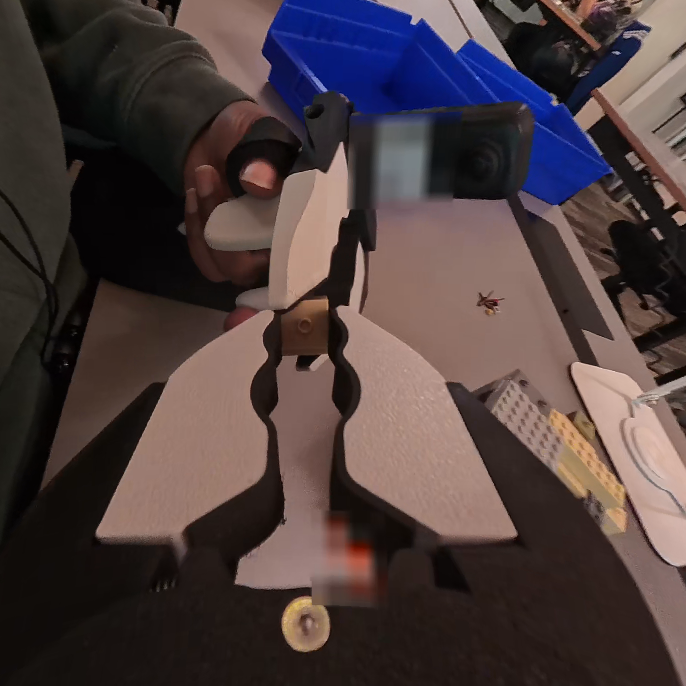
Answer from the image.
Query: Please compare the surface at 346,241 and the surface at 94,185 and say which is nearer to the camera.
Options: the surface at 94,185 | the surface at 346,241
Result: the surface at 346,241
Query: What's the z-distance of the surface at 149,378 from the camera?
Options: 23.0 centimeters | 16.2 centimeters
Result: 23.0 centimeters
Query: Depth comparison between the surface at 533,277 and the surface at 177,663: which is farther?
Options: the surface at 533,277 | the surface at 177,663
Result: the surface at 533,277
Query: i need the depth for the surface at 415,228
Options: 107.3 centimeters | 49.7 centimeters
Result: 49.7 centimeters
